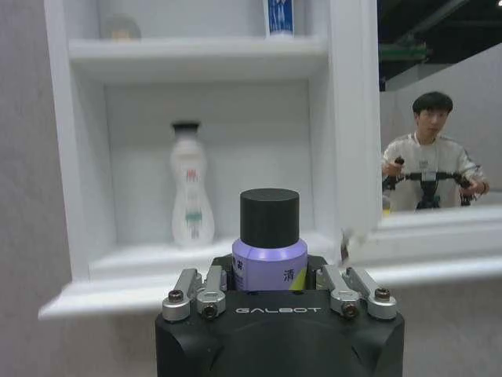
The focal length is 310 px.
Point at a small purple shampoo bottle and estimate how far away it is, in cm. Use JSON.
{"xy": [268, 236], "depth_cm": 17.8}
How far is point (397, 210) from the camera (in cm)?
34.0
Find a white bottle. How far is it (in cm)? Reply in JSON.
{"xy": [192, 197], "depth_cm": 35.5}
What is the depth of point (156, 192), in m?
0.411
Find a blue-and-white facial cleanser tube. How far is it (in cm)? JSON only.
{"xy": [280, 16], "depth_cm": 36.7}
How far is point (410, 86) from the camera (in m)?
0.366
